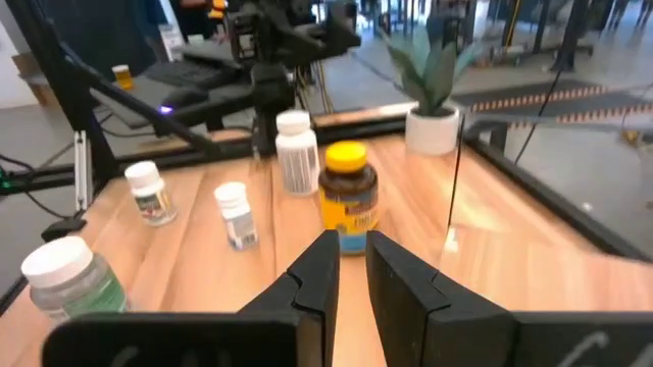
On the wrist cam picture, the white cap at pixel (62, 258) is away from where the fingers aim, vertically, by 4.3 in down.
Considering the white bottle at pixel (296, 138) and the yellow cap at pixel (345, 152), the one nearest the gripper tips turns out to be the yellow cap.
The side-to-side move that centers the gripper on the white cap at pixel (62, 258) is 9.7 in to the left.
